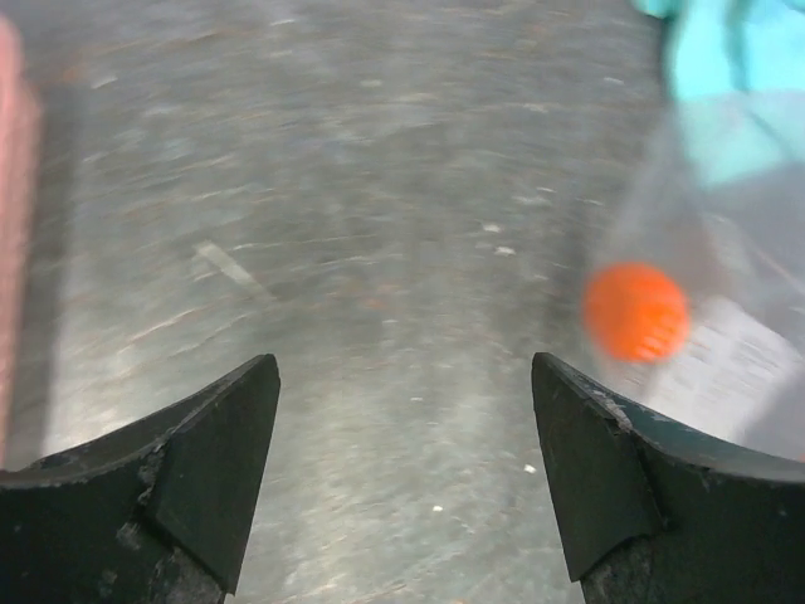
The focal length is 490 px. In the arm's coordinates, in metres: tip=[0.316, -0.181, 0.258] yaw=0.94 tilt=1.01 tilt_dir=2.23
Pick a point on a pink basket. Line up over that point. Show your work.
Pink basket: at (13, 176)
Where the gripper would land: (276, 348)
Error right in the image ≈ -0.161 m
Error up in the image ≈ 0.108 m
Image right, in the arm's axes = (cos(yaw), sin(yaw)) = (cos(0.94), sin(0.94)) = (0.590, 0.808)
Image up, in the arm's axes = (-sin(yaw), cos(yaw)) = (-0.808, 0.590)
Move = error right * image right + error up * image up = -0.161 * (0.590, 0.808) + 0.108 * (-0.808, 0.590) = (-0.182, -0.066) m
Goal = tip + move = (0.316, -0.181) + (-0.182, -0.066) = (0.134, -0.247) m
Distance to move = sqrt((-0.182)^2 + (-0.066)^2) = 0.194 m
Lined up to begin with (within 0.02 m)? 0.194 >= 0.02, so no
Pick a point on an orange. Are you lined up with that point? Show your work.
Orange: at (635, 307)
Where the gripper would land: (276, 348)
Error right in the image ≈ 0.258 m
Error up in the image ≈ 0.030 m
Image right, in the arm's axes = (cos(yaw), sin(yaw)) = (cos(0.94), sin(0.94)) = (0.590, 0.808)
Image up, in the arm's axes = (-sin(yaw), cos(yaw)) = (-0.808, 0.590)
Move = error right * image right + error up * image up = 0.258 * (0.590, 0.808) + 0.030 * (-0.808, 0.590) = (0.128, 0.226) m
Goal = tip + move = (0.316, -0.181) + (0.128, 0.226) = (0.444, 0.045) m
Distance to move = sqrt(0.128^2 + 0.226^2) = 0.260 m
Lined up (within 0.02 m)? 0.260 >= 0.02, so no
